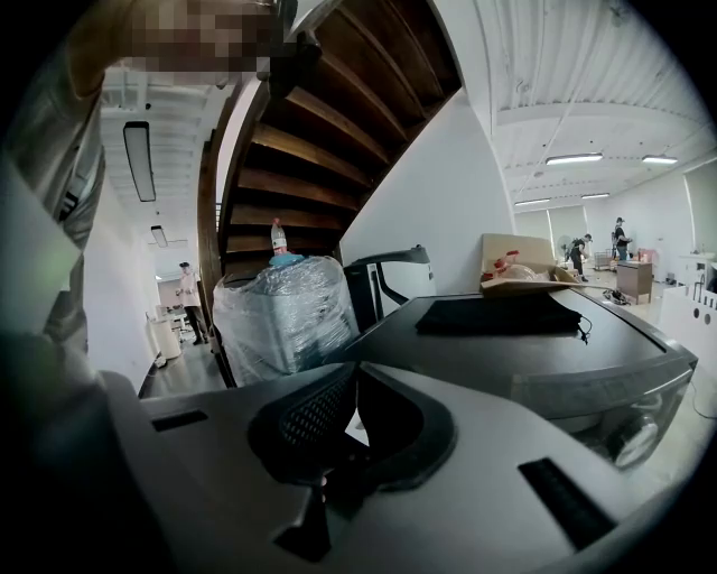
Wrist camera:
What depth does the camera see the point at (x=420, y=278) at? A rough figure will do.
Roughly 1090 millimetres.
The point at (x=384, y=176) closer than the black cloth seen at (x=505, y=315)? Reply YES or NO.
NO
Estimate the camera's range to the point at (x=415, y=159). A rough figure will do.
Looks like 1309 millimetres.
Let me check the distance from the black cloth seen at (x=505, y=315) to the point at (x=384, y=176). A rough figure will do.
Around 1615 millimetres, point to point.
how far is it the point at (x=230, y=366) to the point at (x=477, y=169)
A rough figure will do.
They're about 2215 millimetres apart.
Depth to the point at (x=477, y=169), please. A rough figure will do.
Looks like 1081 millimetres.
